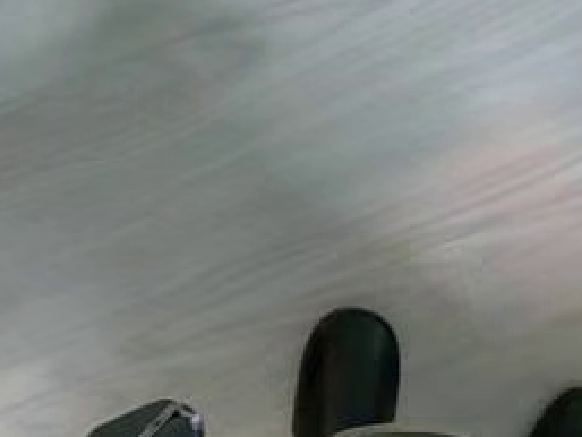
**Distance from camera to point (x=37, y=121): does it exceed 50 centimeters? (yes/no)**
Yes

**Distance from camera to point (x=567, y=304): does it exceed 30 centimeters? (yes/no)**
Yes

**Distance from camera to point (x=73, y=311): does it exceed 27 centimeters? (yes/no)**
Yes

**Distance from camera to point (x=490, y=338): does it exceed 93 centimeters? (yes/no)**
No

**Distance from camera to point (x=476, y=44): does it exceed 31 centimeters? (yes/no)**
Yes

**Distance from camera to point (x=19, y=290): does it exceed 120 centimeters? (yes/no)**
No

